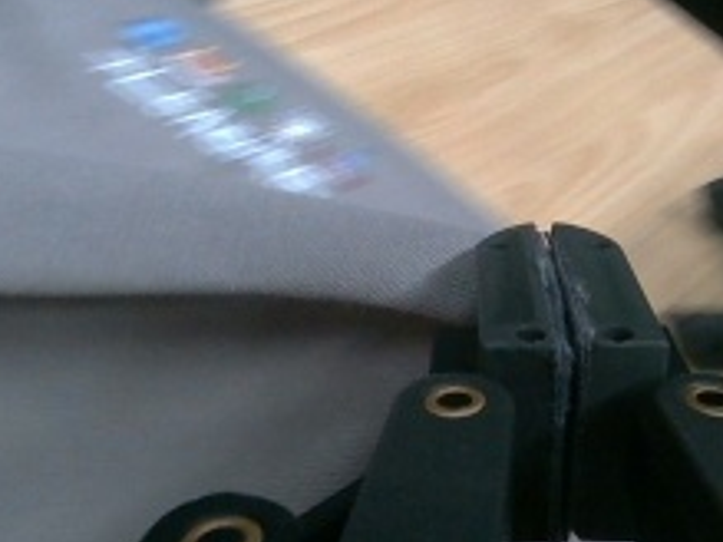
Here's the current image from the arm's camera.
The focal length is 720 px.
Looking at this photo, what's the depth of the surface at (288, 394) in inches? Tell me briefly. About 7.9 inches.
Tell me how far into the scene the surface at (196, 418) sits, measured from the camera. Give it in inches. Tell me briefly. About 7.6 inches from the camera.
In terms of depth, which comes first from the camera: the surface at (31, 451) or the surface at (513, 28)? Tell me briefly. The surface at (31, 451), I think.
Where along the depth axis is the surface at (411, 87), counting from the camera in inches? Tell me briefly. About 12.1 inches.
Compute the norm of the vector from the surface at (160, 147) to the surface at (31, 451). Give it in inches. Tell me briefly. roughly 4.2 inches
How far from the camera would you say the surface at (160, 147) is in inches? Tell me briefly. Looks like 9.8 inches.
